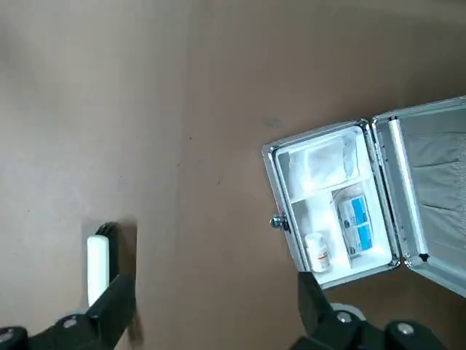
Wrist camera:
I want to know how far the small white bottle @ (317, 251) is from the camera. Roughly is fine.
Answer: It's about 18 inches away.
